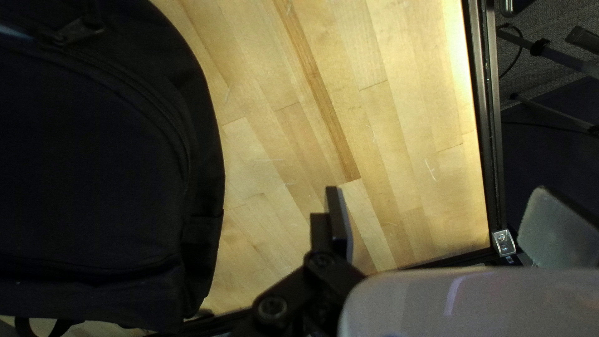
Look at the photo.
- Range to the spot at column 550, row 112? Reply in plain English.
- The depth of the spot at column 550, row 112 is 112.1 cm.
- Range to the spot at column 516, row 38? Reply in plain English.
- The depth of the spot at column 516, row 38 is 88.5 cm.
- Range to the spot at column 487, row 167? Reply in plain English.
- The depth of the spot at column 487, row 167 is 36.7 cm.
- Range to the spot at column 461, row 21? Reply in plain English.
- The depth of the spot at column 461, row 21 is 27.8 cm.
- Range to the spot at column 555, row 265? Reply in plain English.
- The depth of the spot at column 555, row 265 is 12.8 cm.
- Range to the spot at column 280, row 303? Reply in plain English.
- The depth of the spot at column 280, row 303 is 9.3 cm.
